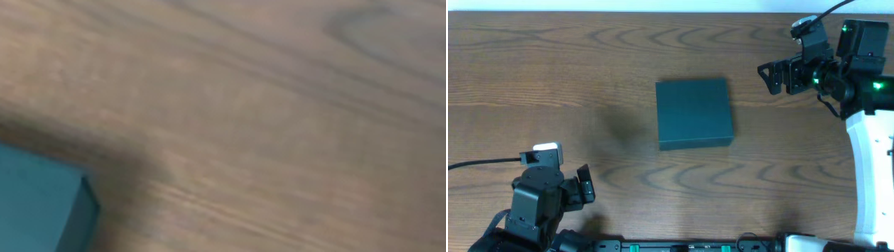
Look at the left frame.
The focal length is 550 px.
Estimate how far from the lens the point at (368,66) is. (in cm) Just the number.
45.5

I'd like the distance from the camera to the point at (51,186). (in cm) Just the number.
31.0

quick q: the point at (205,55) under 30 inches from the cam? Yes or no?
Yes.

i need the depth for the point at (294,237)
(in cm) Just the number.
39.7

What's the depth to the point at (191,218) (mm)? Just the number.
394

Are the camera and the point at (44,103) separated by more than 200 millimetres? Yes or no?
Yes.

